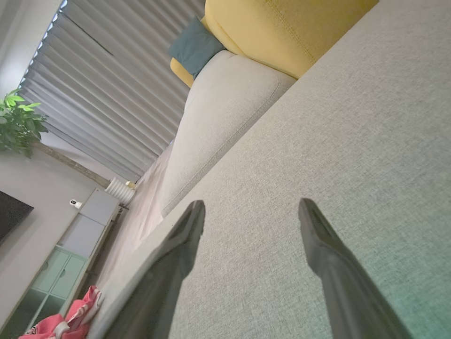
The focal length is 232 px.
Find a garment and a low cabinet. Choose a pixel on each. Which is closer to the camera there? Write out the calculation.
Garment: at (64, 322), depth ≈ 41.0 cm
Low cabinet: at (74, 245), depth ≈ 227.4 cm
Depths: 41.0 < 227.4
Closer: garment
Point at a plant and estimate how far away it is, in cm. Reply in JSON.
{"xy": [9, 125], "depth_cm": 262.4}
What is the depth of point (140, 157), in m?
3.885
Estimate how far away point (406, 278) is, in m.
0.119
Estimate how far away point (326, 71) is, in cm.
30.4
